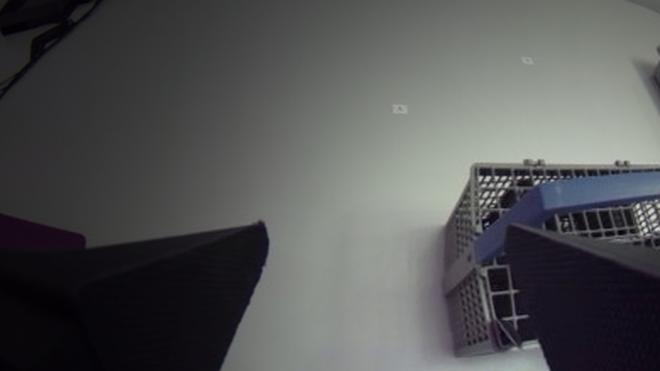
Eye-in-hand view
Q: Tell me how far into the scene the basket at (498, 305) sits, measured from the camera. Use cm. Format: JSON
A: {"answer_cm": 24.6}
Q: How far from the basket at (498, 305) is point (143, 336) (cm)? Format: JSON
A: {"answer_cm": 24.7}
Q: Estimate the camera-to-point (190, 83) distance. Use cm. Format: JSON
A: {"answer_cm": 50.4}
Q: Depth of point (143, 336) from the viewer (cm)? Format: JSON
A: {"answer_cm": 5.9}
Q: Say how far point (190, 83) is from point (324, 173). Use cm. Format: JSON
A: {"answer_cm": 24.1}
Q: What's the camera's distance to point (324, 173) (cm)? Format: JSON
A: {"answer_cm": 43.1}
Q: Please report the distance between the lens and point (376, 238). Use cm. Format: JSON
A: {"answer_cm": 39.2}
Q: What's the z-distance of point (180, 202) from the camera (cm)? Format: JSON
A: {"answer_cm": 41.9}
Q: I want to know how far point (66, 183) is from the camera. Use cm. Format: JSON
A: {"answer_cm": 43.3}
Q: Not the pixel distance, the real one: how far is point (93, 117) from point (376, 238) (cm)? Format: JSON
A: {"answer_cm": 43.3}
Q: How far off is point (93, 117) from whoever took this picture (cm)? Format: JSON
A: {"answer_cm": 48.4}
